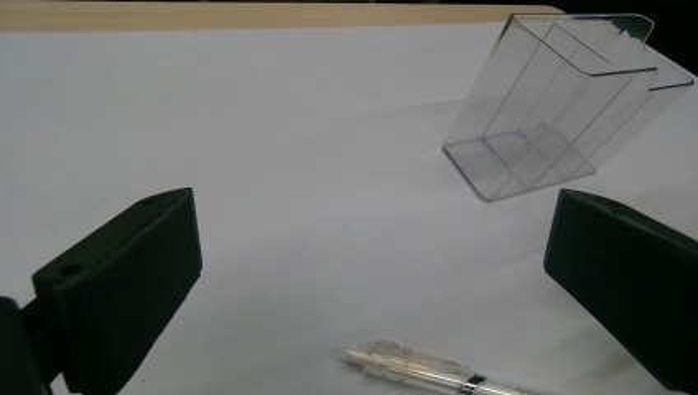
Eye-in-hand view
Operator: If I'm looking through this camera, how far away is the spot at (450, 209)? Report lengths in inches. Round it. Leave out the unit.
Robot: 9
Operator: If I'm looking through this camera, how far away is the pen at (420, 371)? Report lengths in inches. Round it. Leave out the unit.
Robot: 6
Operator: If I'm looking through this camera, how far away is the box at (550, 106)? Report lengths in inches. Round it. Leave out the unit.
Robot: 7
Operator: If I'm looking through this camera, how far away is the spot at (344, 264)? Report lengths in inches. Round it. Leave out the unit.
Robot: 8
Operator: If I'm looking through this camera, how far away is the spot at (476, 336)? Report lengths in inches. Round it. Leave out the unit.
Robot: 7
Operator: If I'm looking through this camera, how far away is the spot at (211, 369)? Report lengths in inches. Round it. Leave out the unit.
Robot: 6
